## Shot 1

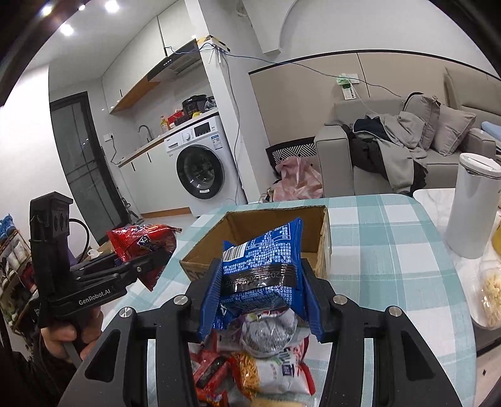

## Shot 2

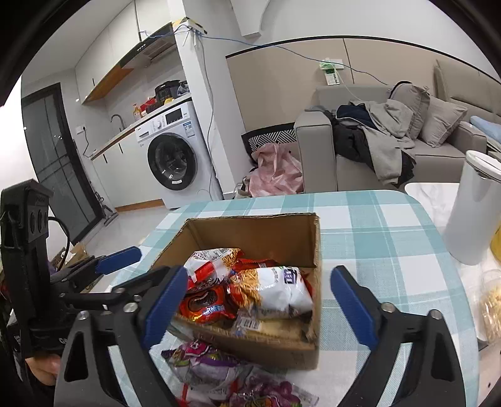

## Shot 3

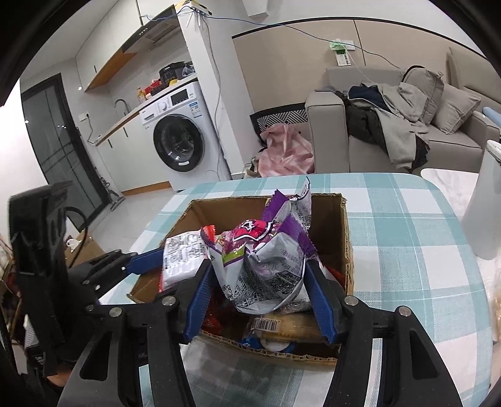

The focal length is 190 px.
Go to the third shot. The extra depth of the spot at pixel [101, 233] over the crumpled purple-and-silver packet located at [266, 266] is 1.58 m.
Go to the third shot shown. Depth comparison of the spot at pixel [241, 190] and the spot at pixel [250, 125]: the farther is the spot at pixel [250, 125].
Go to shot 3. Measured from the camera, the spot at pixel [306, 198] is 0.16 m away.
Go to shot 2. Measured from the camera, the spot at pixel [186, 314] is 0.21 m away.
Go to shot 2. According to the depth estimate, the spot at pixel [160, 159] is 1.49 m from the camera.
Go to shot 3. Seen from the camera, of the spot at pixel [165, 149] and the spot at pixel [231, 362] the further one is the spot at pixel [165, 149].
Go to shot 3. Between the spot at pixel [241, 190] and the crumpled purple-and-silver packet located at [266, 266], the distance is 0.36 m.
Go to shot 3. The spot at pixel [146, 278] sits 0.18 m from the camera.
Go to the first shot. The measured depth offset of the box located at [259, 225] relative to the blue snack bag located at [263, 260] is 0.27 m.
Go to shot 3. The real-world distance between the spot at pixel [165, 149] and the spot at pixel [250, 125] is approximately 0.78 m.
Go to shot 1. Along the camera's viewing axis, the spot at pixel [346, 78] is 1.21 m out.
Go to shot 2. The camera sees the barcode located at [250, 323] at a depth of 0.17 m.
